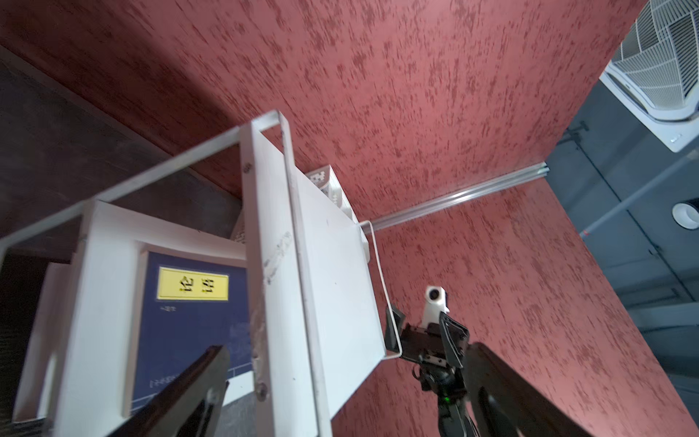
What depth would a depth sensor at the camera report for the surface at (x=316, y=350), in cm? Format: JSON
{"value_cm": 16.8}
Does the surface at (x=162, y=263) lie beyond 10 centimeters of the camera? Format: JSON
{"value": true}
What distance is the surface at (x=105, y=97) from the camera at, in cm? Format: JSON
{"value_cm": 42.2}
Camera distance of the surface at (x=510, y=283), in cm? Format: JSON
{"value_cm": 80.5}
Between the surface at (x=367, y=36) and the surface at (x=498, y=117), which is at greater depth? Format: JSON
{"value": "surface at (x=498, y=117)"}
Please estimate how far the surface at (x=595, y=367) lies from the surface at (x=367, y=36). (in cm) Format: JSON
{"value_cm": 96.4}
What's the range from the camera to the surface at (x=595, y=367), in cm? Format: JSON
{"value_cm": 67.0}
